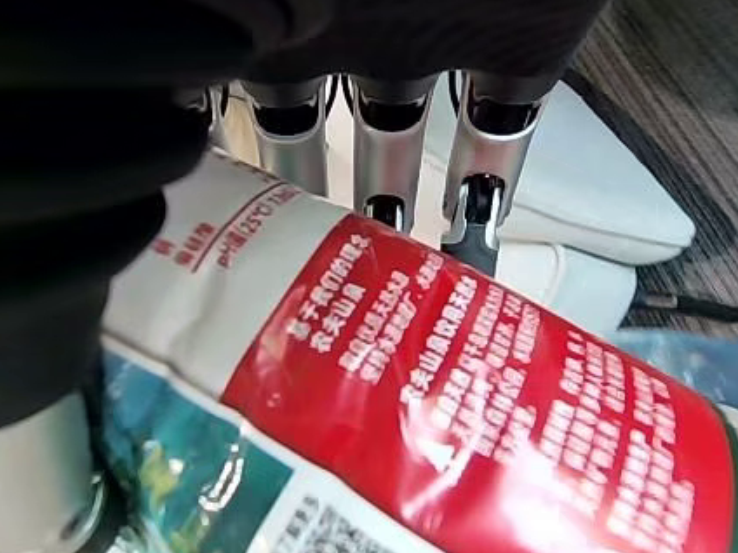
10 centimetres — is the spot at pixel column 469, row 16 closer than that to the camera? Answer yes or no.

yes

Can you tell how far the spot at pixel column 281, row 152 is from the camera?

12.5 centimetres

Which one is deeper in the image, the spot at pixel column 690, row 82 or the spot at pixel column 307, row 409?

the spot at pixel column 690, row 82

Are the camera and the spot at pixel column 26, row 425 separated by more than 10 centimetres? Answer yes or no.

no

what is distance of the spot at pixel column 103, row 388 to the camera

7.9 centimetres

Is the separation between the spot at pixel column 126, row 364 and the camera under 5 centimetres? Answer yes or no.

no

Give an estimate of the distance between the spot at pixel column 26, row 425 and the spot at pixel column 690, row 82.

82.0 centimetres

